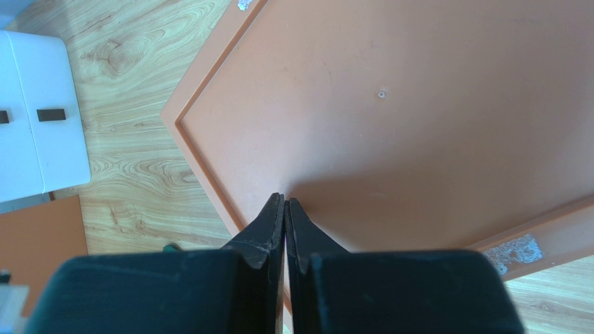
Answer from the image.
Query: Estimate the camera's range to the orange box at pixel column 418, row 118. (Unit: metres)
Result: Depth: 0.114m.
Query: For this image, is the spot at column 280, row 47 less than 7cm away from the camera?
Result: no
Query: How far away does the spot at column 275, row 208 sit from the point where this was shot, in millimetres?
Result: About 122mm.
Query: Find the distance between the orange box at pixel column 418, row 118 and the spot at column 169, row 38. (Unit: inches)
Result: roughly 14.5in
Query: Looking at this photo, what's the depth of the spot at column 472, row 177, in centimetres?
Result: That's 10.8cm.
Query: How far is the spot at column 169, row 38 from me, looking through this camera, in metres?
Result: The spot at column 169, row 38 sits about 0.380m away.
